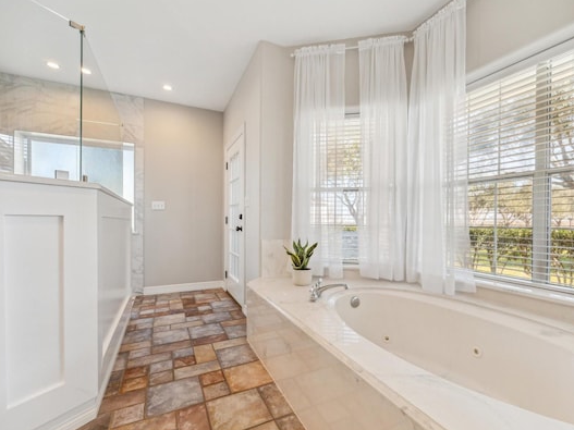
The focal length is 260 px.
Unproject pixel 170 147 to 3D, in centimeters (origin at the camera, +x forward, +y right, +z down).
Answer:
(335, -149, -86)

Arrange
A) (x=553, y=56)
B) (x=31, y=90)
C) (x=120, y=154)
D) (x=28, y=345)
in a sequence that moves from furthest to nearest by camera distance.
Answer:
(x=120, y=154) > (x=31, y=90) > (x=553, y=56) > (x=28, y=345)

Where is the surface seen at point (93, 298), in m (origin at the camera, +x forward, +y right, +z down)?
(1.17, -0.87, 0.38)

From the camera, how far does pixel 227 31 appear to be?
6.95 feet

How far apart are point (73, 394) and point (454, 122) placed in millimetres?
2426

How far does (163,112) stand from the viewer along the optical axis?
3318 millimetres

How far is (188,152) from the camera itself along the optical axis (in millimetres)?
3439

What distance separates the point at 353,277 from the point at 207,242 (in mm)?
2170

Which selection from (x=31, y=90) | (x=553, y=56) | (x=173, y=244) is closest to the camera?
(x=553, y=56)

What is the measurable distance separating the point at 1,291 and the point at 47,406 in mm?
505

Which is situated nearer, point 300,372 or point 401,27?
point 300,372

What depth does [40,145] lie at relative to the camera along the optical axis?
1.52 meters

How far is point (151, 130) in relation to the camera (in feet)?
10.7

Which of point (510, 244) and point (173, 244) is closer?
point (510, 244)

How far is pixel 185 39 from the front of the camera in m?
2.23

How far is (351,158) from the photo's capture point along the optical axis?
2.10 metres

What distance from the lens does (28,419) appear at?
0.97 metres

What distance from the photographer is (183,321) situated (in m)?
2.37

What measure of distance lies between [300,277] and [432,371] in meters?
0.98

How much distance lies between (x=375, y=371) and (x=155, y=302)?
285cm

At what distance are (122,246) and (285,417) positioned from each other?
168 cm

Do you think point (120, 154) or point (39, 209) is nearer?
point (39, 209)

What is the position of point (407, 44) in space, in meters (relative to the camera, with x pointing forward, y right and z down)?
(2.05, 0.98, -1.37)
